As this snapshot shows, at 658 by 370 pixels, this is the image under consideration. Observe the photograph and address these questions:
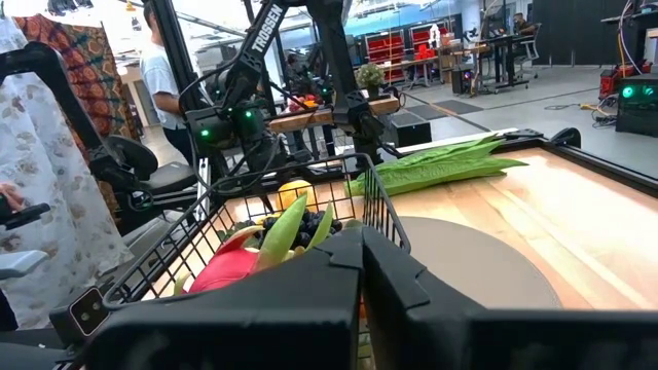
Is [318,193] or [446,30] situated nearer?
[318,193]

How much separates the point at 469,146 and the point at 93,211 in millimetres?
2252

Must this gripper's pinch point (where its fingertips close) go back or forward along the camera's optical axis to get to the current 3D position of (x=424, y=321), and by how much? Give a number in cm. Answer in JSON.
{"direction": "back", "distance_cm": 5.4}

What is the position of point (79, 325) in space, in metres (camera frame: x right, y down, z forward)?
(-0.275, 0.154, 0.361)

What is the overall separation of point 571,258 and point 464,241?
11.3cm

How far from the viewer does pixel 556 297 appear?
0.990 ft

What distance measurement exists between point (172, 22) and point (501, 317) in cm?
82.8

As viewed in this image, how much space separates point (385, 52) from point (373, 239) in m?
5.56

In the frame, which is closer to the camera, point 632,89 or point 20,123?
point 20,123

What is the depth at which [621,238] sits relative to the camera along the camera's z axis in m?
0.38

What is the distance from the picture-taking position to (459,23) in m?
4.93

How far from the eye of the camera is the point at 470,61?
16.511 ft

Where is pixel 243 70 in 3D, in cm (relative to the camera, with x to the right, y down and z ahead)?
(-16.3, -21.5, 62.1)

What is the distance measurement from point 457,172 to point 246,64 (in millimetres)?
443

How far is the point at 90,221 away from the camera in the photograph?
204.9 cm

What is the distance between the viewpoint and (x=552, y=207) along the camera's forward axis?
477 mm

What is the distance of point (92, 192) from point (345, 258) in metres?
2.46

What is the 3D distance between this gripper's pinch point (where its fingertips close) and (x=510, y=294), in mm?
276

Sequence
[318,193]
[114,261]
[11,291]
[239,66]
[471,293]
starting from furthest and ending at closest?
[114,261]
[11,291]
[318,193]
[239,66]
[471,293]

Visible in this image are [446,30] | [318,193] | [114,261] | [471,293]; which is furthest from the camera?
[446,30]

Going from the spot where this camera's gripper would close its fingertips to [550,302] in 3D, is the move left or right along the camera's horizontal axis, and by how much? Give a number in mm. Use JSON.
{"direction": "right", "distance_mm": 189}

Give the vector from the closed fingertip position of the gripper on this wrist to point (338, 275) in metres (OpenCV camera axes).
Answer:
(-0.009, 0.001, -0.037)

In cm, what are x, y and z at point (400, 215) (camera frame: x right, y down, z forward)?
(11.5, 4.9, 54.2)

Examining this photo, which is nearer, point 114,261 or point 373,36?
point 114,261

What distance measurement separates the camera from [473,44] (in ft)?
16.28

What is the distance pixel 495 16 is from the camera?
189.69 inches

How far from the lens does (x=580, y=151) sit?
609 mm
